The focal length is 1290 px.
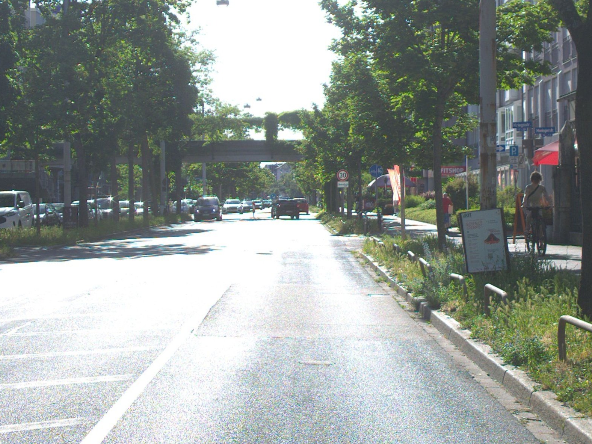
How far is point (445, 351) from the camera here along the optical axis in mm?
13623

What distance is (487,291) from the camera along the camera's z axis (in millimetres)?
16881

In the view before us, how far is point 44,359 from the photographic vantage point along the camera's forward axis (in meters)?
12.3

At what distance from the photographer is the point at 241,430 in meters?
8.72

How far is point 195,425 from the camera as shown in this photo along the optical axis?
884cm

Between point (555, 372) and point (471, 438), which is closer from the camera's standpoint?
point (471, 438)

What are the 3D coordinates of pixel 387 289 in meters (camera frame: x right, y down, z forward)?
(1.65, 1.20, 23.20)

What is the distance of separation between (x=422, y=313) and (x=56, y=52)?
117ft

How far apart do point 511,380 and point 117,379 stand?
3.35 metres

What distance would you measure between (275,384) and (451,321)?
17.0 feet

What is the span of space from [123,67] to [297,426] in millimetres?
50234

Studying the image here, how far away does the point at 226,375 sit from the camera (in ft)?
38.1

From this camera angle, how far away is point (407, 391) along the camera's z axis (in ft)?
34.7

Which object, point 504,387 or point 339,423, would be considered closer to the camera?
point 339,423

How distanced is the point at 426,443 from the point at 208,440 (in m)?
1.41

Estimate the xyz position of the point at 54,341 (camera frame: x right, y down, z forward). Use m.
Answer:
(-2.57, 1.26, 13.76)

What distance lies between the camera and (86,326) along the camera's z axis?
15499 mm

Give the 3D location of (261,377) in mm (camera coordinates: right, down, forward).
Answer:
(-303, 1361, 11324)

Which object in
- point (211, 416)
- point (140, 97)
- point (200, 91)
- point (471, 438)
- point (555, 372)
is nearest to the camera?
point (471, 438)

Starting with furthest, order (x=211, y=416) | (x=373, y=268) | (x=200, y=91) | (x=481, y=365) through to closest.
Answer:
(x=200, y=91) → (x=373, y=268) → (x=481, y=365) → (x=211, y=416)

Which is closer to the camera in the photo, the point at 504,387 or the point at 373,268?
the point at 504,387

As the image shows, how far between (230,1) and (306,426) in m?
41.7

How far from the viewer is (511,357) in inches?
451
